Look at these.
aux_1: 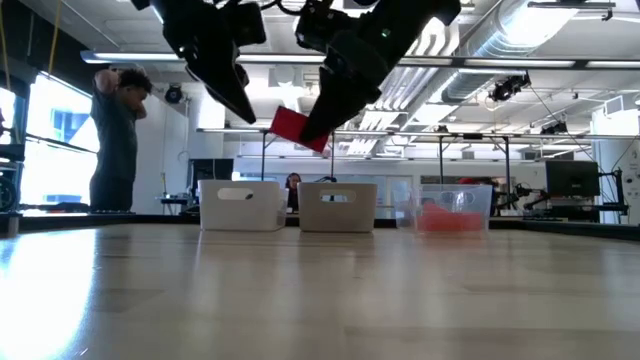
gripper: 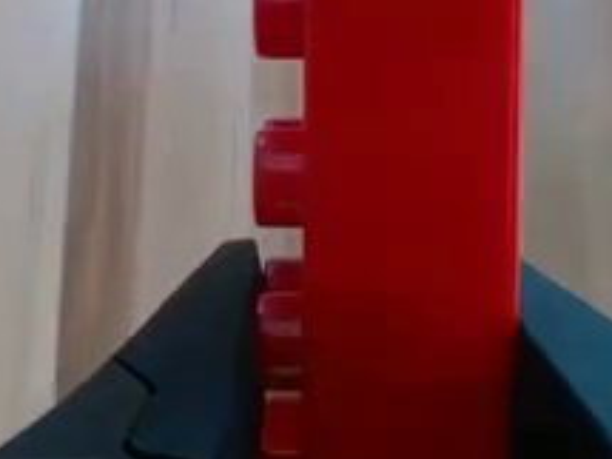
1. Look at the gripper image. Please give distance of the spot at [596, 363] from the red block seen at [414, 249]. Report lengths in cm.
1.8
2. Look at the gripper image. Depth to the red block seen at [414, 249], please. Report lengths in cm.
8.3
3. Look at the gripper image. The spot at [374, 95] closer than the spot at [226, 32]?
Yep
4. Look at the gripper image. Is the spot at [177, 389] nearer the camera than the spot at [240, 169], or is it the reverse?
spot at [177, 389]
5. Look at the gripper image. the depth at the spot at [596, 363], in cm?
7.7
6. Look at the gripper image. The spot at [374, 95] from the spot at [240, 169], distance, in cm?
14.6
